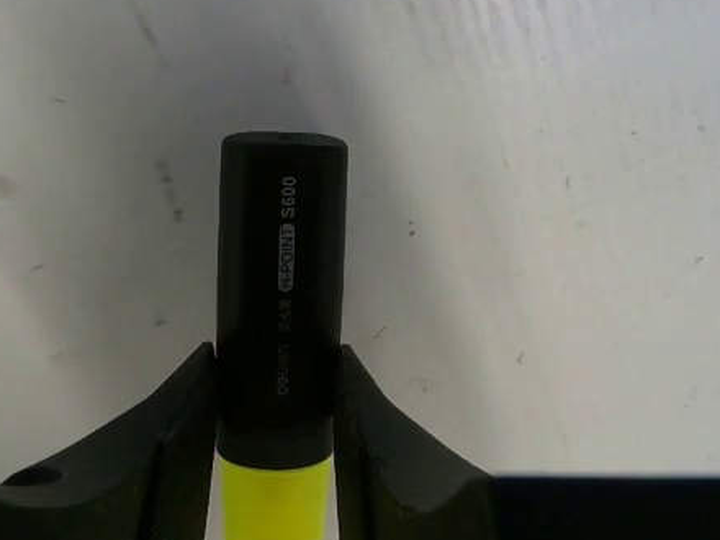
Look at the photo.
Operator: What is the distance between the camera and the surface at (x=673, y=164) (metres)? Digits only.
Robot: 0.15
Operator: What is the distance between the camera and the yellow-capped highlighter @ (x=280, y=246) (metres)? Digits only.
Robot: 0.12
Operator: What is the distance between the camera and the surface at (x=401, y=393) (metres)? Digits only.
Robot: 0.18
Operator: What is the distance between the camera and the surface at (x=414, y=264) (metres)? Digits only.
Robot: 0.16
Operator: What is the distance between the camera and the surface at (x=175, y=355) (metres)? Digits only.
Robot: 0.17
